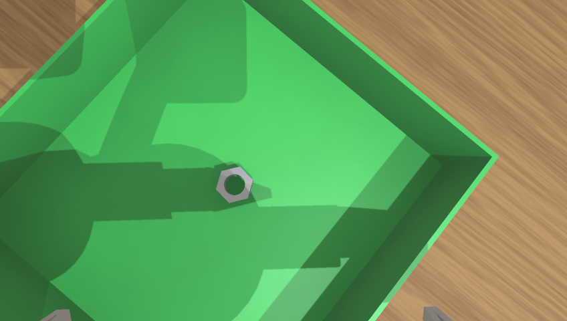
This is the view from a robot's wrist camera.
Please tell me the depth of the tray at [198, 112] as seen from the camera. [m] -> Approximately 0.184 metres.
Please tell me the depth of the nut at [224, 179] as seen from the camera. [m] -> Approximately 0.173 metres.
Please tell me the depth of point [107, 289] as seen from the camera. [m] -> Approximately 0.173 metres.
